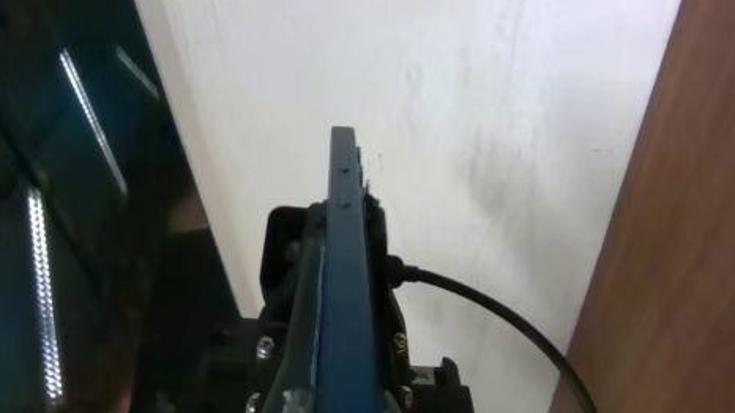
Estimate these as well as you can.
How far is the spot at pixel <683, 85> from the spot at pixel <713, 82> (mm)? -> 31 millimetres.
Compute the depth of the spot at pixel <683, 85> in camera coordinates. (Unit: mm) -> 400 millimetres.
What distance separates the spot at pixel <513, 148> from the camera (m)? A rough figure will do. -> 0.45 metres.
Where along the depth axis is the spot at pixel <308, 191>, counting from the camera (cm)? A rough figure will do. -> 45 centimetres.
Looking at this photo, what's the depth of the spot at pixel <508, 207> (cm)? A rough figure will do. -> 50 centimetres.
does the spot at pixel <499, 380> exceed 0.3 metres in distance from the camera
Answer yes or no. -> Yes.
